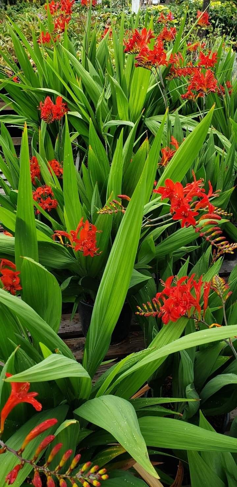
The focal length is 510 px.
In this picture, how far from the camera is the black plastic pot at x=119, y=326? 1.67 m
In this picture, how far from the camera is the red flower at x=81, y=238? 1.44 m
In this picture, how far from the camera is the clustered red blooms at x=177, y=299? 1.19 m
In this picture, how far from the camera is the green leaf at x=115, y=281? 1.23 m
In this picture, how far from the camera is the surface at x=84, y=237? 1.44 m
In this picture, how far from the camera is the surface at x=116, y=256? 1.22 m
